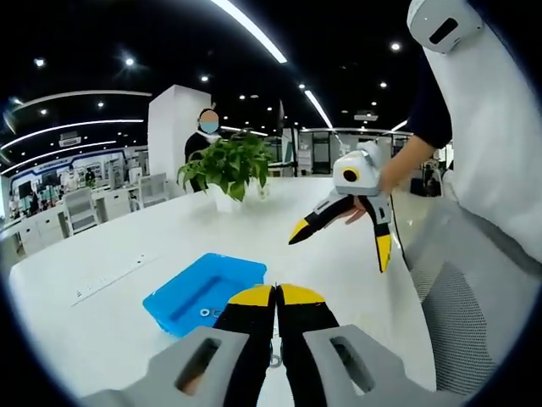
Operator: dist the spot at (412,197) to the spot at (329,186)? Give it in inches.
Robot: 174.4 in
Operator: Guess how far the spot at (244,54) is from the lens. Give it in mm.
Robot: 2237 mm
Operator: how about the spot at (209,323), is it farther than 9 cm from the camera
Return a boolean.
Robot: True
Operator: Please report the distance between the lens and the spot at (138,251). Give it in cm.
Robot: 38.8 cm
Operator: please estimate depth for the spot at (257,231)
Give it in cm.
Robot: 53.6 cm
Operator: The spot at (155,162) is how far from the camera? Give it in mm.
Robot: 2958 mm
